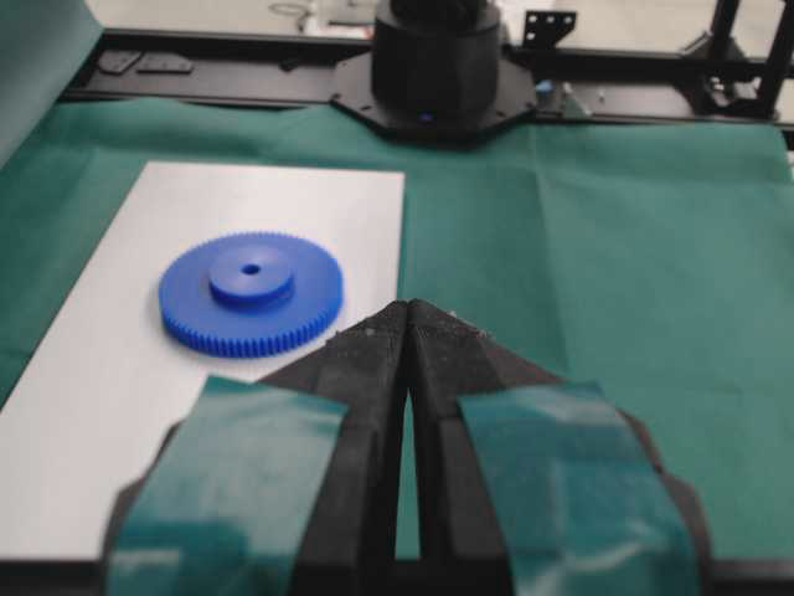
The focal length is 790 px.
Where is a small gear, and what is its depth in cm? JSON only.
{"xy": [254, 294], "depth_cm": 48.7}
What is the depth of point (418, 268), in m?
0.553
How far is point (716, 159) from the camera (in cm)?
67.8
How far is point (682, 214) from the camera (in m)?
0.619
